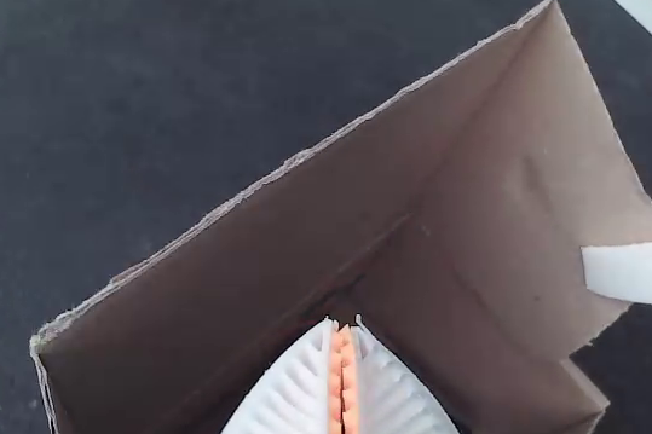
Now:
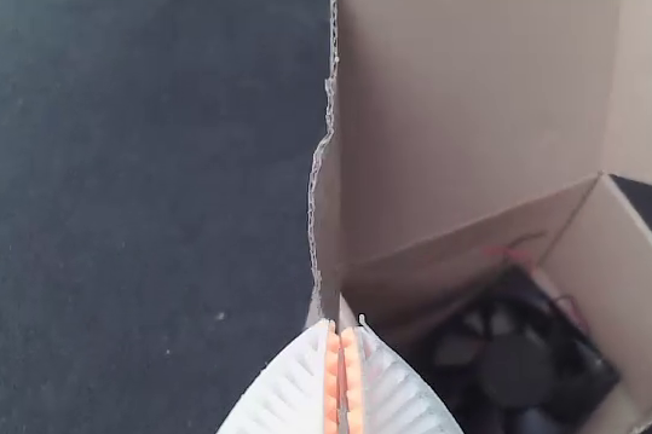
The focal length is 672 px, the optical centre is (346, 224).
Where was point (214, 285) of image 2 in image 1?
[26, 371]
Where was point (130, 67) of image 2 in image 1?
out of view
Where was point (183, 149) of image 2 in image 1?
out of view
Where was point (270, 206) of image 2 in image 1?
[75, 279]
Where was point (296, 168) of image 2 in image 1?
[102, 234]
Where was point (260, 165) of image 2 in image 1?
[66, 235]
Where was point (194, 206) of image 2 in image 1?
[4, 288]
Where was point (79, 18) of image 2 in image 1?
out of view
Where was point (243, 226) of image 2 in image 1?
[50, 305]
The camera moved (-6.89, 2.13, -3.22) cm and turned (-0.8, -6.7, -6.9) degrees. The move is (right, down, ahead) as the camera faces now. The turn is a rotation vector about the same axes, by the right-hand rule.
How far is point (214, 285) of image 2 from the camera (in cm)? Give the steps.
In image 1: (26, 371)
Lens distortion: too large to triangulate
Depth by eye ≈ 36.3 cm
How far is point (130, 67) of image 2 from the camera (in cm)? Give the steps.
In image 1: out of view, so can't triangulate
Depth by eye ≈ 45.5 cm
